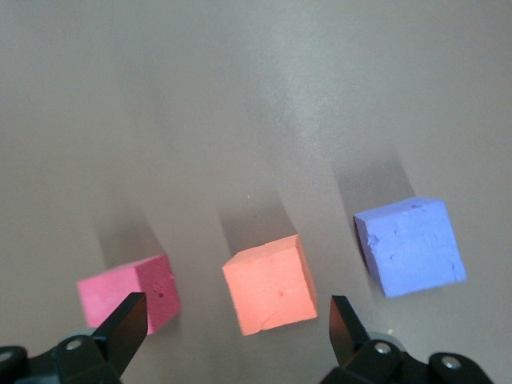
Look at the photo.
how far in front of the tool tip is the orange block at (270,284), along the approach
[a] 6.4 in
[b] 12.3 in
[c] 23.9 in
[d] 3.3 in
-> d
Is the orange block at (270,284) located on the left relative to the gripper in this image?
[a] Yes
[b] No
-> b
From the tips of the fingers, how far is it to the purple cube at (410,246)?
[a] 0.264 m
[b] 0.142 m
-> b
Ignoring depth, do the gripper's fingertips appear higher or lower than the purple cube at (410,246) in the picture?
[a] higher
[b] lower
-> b
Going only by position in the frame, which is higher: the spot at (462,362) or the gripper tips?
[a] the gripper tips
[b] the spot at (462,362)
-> a
